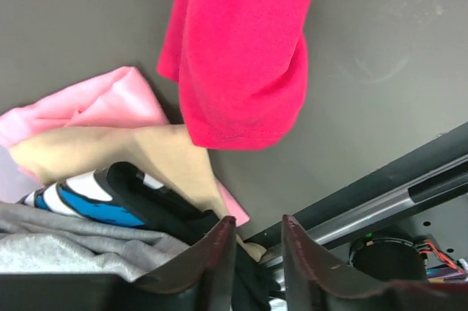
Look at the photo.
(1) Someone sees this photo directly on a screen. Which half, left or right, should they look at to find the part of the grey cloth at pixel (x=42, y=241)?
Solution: left
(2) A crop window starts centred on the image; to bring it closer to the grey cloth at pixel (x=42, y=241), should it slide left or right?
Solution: left
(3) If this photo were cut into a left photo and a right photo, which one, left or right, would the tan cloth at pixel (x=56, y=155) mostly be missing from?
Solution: right
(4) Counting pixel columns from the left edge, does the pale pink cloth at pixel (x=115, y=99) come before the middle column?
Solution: yes
